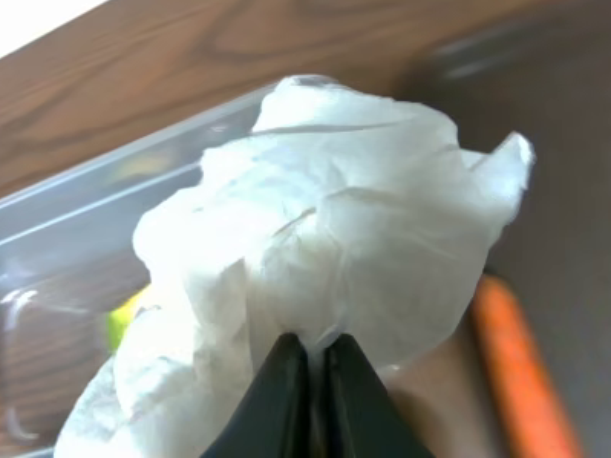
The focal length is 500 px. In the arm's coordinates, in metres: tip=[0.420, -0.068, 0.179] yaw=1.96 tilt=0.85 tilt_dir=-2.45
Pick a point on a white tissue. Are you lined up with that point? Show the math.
White tissue: pixel (325, 241)
Spot straight below the gripper: (428, 361)
Offset right in the picture ≈ 0.005 m (measured parallel to the ground, though from here the point appears left of the landing spot)
Offset up in the picture ≈ 0.021 m
Picture right, in the arm's axes = (cos(yaw), sin(yaw)) = (cos(1.96), sin(1.96)) = (-0.379, 0.925)
Picture up, in the arm's axes = (-sin(yaw), cos(yaw)) = (-0.925, -0.379)
Move = offset right * picture right + offset up * picture up = 0.005 * (-0.379, 0.925) + 0.021 * (-0.925, -0.379) = (-0.021, -0.003) m
Goal = tip + move = (0.420, -0.068) + (-0.021, -0.003) = (0.399, -0.071) m
Length of the move = sqrt((-0.021)^2 + (-0.003)^2) = 0.021 m
Lined up (within 0.02 m)? 0.021 >= 0.02, so no
